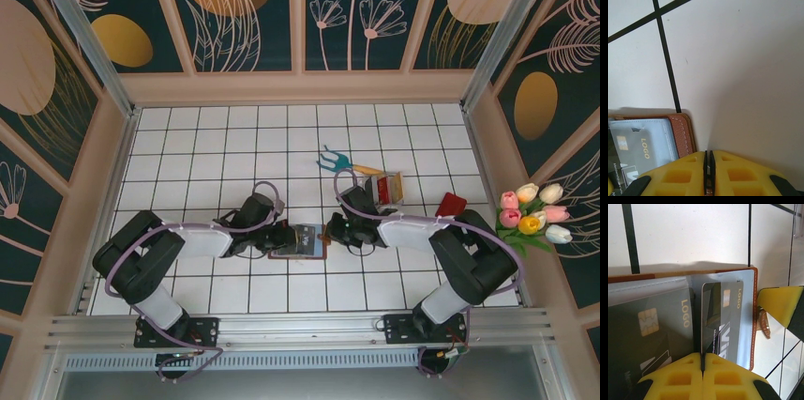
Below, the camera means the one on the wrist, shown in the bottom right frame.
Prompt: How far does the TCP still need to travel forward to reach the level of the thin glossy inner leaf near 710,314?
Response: Something like 1.2 cm.

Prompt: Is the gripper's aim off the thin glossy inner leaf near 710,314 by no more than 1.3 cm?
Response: no

